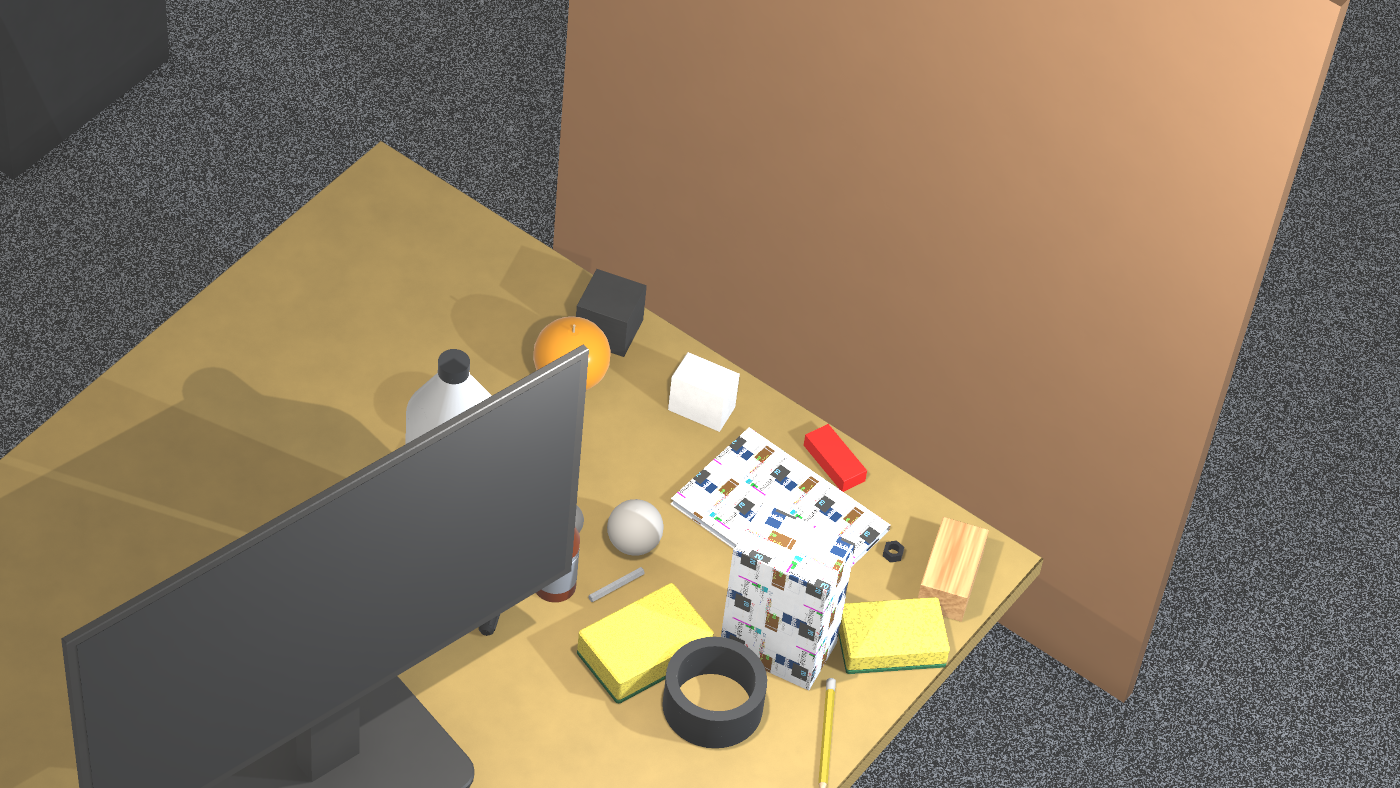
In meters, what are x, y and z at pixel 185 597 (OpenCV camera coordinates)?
(-0.430, 0.170, 2.802)

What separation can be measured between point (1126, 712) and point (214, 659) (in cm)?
155.3

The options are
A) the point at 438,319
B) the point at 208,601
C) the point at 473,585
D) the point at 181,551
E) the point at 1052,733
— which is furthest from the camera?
the point at 1052,733

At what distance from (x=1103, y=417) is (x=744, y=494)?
561 mm

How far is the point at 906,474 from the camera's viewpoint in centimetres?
349.0

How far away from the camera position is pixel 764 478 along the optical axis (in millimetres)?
3459

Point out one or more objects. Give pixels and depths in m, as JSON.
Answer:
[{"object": "sponge", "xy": [640, 641], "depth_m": 3.283}]

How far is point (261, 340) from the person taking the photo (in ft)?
11.603

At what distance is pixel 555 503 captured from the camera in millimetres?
3117

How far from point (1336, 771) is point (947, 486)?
58.8 cm

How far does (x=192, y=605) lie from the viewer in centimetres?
281.7

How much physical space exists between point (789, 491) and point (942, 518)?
163 mm

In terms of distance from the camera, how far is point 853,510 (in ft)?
11.290

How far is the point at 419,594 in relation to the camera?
306.1 centimetres

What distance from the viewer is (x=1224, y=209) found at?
11.426 ft

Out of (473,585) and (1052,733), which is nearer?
(473,585)

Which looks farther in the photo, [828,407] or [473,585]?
[828,407]

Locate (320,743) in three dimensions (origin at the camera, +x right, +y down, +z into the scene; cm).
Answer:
(-35.6, 32.8, 314.6)
